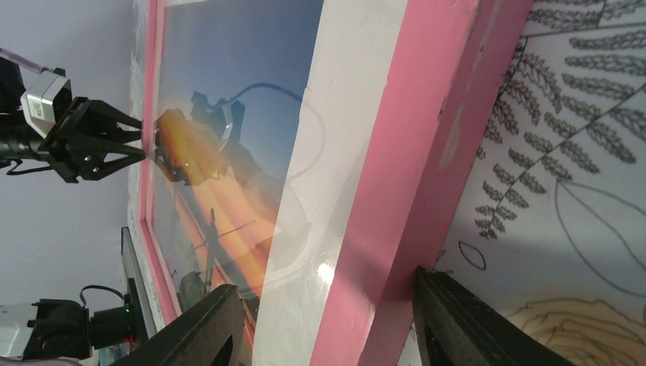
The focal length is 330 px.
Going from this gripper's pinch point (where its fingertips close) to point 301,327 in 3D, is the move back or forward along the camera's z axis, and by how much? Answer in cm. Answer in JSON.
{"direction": "forward", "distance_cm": 4.7}

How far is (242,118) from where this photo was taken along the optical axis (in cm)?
20.1

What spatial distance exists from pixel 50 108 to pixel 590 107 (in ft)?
1.480

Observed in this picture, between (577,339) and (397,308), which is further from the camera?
(397,308)

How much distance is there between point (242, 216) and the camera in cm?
20.5

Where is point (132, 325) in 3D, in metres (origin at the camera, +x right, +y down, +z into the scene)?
(-0.331, 0.240, 0.559)

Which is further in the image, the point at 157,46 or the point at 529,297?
the point at 157,46

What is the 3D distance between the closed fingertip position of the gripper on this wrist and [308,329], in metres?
0.051

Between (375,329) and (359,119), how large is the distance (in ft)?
0.224

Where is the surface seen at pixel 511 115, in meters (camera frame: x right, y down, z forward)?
(0.045, -0.017, 0.078)

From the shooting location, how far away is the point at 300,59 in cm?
14.4

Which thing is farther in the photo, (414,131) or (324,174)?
(324,174)

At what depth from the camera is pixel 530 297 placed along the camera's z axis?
0.076 metres

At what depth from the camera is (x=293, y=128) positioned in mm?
151

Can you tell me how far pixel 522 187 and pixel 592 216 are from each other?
0.014m

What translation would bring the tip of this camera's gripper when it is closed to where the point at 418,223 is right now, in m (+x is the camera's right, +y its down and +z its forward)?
(0.023, -0.024, -0.007)

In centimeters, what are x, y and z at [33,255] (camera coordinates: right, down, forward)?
(-65.1, 15.7, 72.6)

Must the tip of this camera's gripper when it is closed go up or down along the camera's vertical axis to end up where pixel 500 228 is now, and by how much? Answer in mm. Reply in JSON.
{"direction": "up", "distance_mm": 23}

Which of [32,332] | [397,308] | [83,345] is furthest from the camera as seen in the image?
[83,345]

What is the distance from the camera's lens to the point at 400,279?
0.307 ft

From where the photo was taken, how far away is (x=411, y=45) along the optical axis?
0.267 ft

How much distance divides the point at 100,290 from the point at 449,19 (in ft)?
3.304

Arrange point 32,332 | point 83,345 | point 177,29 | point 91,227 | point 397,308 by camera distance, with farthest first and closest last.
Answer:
point 91,227
point 83,345
point 32,332
point 177,29
point 397,308

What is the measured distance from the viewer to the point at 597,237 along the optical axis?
66 mm

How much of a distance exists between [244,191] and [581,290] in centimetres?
16.9

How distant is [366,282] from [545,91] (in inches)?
2.64

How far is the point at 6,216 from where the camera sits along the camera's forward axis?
2.220ft
